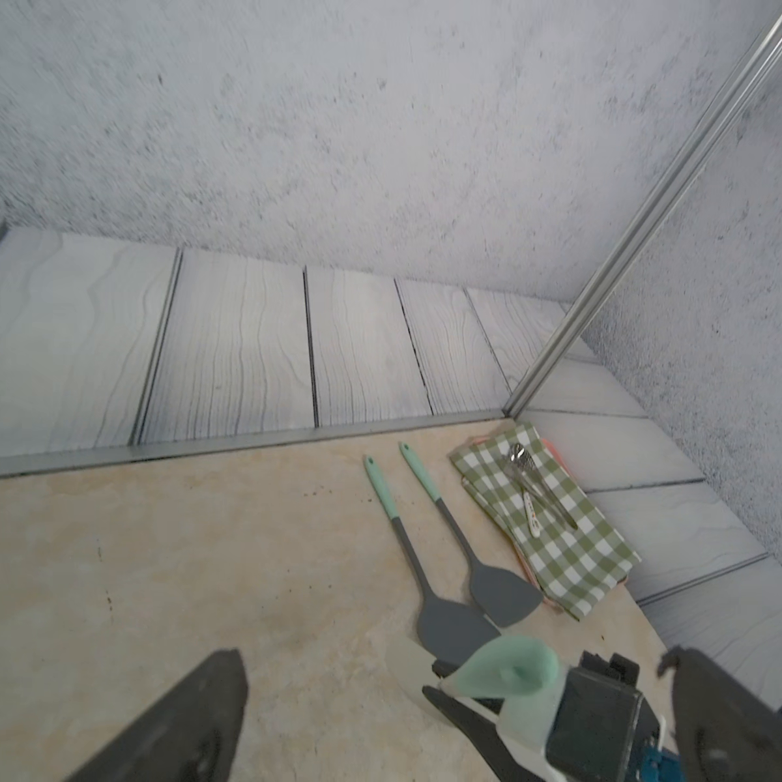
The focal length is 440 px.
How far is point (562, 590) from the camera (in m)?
0.67
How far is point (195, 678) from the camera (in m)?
0.08
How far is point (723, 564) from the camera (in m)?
0.67
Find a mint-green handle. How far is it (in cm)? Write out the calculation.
Location: (408, 454)
Edges: (401, 442), (438, 499)
Span in pixels = √((438 - 401)² + (499 - 442)²) = 68 px
True span ≈ 10.7 cm
Depth = focal length · true span / span in pixels = 440 · 10.7 / 68 = 69.2 cm
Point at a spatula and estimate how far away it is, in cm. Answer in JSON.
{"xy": [451, 628], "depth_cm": 53.9}
